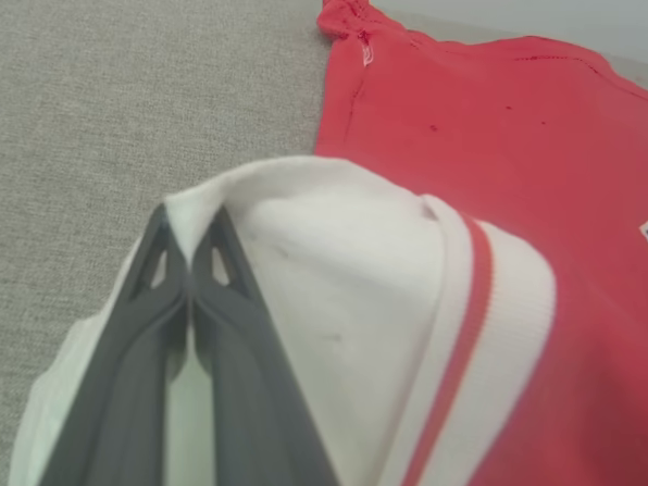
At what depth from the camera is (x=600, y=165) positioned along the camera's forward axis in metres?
0.302

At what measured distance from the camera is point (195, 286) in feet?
0.260

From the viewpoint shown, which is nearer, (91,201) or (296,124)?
(91,201)

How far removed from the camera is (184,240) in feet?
0.284

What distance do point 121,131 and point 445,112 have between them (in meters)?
0.171

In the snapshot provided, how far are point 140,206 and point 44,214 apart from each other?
0.035 metres

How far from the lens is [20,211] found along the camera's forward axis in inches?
6.94

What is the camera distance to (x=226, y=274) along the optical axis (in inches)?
3.47

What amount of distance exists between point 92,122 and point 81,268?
7.9 cm

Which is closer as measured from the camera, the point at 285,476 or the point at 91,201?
the point at 285,476

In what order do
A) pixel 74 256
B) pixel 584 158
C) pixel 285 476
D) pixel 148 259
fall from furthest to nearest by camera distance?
pixel 584 158 > pixel 74 256 > pixel 148 259 > pixel 285 476

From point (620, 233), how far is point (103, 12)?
0.292m

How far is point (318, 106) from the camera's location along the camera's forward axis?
0.879ft

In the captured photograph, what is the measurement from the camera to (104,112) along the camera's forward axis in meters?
0.222

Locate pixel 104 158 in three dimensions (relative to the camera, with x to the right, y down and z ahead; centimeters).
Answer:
(-8.9, -3.4, 20.4)

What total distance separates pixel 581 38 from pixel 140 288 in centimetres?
69.2

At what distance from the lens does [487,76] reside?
0.334 m

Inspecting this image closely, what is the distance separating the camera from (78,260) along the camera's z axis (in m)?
0.172

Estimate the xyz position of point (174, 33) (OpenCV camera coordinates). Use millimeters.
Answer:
(-85, -121, 287)

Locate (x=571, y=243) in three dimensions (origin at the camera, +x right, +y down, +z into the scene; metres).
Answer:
(0.104, -0.001, 0.255)

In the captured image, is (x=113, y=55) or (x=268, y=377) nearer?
(x=268, y=377)

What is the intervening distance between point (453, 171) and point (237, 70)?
12.0 cm

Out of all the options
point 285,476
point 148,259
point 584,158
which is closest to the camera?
point 285,476
